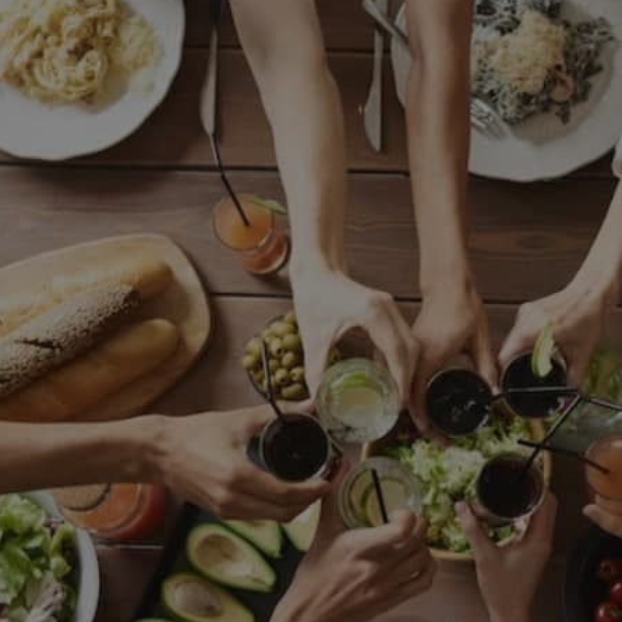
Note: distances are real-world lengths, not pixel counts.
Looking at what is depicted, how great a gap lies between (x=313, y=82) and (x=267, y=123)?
0.13 meters

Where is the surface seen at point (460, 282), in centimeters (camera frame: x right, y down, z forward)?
(21, -4, 216)

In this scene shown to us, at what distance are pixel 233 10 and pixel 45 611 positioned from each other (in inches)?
36.4

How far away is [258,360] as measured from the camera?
2.21 metres

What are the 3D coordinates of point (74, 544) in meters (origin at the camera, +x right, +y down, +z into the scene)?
(-0.34, 0.33, 2.11)

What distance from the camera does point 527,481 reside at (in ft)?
6.58

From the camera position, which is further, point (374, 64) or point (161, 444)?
point (374, 64)

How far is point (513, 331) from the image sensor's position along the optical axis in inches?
82.9

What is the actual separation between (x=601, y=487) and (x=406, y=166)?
567 millimetres

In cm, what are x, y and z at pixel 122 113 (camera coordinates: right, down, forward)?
(-29, -30, 226)

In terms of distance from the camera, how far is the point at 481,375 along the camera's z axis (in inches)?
83.7

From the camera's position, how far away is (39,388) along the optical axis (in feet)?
6.97

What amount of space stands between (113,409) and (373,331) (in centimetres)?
42

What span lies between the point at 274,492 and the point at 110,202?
597 mm

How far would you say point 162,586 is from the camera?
214 cm

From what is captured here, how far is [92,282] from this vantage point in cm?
218

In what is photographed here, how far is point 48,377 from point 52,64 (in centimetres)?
48

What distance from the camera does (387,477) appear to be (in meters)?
2.02

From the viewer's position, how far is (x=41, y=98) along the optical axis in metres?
2.26
